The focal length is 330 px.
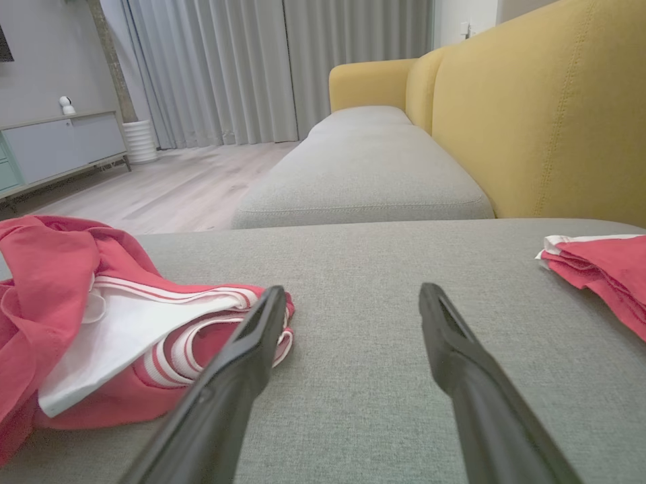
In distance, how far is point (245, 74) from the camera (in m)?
3.731

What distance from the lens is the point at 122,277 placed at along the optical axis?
28.7cm

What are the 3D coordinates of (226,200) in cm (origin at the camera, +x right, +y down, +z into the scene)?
(-55.9, -23.7, 200.2)

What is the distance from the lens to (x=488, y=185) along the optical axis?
0.737 meters

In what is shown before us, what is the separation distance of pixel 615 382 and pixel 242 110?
13.638ft

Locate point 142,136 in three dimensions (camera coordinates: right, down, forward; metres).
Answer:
(-1.742, -1.023, 3.411)

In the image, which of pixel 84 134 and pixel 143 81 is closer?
pixel 84 134

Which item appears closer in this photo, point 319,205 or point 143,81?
point 319,205

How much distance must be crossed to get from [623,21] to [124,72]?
164.23 inches

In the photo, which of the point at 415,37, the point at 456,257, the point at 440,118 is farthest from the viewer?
the point at 415,37

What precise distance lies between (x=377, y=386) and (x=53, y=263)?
0.240 meters

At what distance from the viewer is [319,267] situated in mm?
345

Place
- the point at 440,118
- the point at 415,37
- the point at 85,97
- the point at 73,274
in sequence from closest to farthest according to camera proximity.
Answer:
1. the point at 73,274
2. the point at 440,118
3. the point at 85,97
4. the point at 415,37

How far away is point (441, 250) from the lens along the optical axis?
0.361 m

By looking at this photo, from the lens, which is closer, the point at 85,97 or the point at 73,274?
the point at 73,274

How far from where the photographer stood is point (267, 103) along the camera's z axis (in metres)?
3.851

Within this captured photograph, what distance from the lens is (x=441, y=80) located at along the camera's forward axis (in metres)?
1.378

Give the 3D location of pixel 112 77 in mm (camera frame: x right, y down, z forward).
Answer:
(-1992, -1553, 3346)

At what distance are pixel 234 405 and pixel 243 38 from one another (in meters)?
4.173

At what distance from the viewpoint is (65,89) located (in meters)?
2.849

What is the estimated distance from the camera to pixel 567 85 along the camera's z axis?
48.9 centimetres

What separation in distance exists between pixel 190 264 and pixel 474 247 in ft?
1.054

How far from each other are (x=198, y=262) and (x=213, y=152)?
3534 mm
